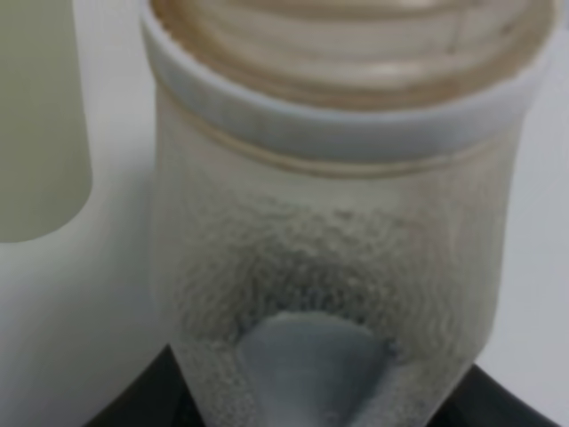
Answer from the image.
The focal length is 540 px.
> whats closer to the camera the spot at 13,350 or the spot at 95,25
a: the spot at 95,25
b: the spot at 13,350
b
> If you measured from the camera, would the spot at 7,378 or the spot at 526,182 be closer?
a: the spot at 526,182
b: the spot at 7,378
b
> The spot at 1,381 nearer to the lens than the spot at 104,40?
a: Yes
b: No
a
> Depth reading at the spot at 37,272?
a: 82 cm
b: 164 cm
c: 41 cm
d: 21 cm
d
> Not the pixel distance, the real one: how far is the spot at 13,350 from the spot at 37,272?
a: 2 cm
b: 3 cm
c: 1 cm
b
